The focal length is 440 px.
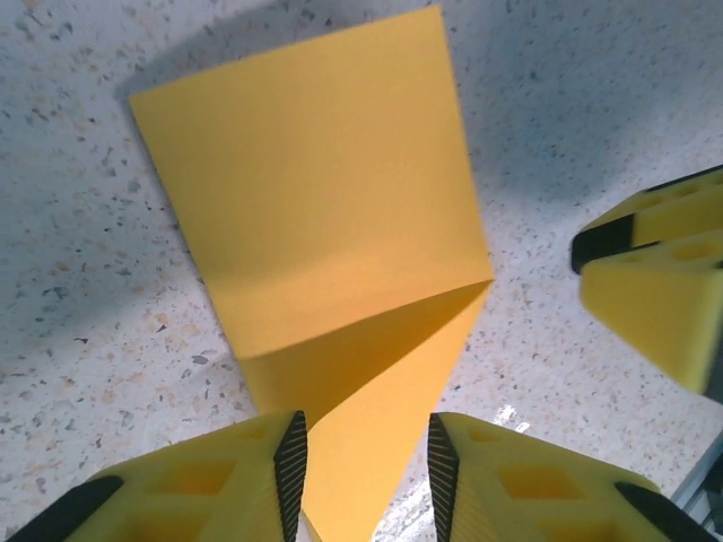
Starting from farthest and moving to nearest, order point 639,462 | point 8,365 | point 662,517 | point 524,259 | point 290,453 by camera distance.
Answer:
point 639,462, point 524,259, point 8,365, point 290,453, point 662,517

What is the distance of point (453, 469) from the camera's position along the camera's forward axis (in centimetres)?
7.0

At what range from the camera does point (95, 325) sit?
0.426 feet

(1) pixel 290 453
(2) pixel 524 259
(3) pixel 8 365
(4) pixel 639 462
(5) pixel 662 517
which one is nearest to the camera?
(5) pixel 662 517

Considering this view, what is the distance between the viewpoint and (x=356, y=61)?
0.131m

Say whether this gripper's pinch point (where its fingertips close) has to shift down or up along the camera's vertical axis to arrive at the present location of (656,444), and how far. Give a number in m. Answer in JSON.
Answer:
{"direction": "down", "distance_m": 0.078}

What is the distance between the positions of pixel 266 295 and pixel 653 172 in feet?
0.789

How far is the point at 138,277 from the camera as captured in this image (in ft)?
0.440

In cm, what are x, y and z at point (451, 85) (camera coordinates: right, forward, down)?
(2.9, 14.0, -5.9)

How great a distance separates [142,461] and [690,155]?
1.091 ft

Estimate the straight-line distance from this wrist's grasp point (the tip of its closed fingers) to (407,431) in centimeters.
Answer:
7.8

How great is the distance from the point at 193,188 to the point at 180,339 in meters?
0.048

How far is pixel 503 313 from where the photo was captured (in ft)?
0.680

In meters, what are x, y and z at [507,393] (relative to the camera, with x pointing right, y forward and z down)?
(0.071, 0.213, 0.060)

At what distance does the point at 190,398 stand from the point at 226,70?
4.06 inches

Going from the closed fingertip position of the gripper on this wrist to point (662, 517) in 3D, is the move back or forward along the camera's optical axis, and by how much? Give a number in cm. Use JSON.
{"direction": "back", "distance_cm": 3.8}

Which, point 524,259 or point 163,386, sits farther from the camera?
point 524,259

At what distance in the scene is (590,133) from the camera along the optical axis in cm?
22.7

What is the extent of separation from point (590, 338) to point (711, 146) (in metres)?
0.162

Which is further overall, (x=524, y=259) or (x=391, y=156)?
(x=524, y=259)

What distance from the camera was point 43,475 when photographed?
0.126m

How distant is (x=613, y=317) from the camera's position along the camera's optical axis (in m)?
0.127

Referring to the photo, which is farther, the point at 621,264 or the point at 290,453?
the point at 621,264

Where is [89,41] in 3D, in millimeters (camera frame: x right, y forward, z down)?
(-77, 123, -65)

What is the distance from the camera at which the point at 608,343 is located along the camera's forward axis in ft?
0.814

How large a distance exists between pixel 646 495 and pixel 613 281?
0.078 meters

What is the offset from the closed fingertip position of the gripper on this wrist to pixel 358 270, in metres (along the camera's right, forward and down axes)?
(-0.002, 0.055, -0.034)
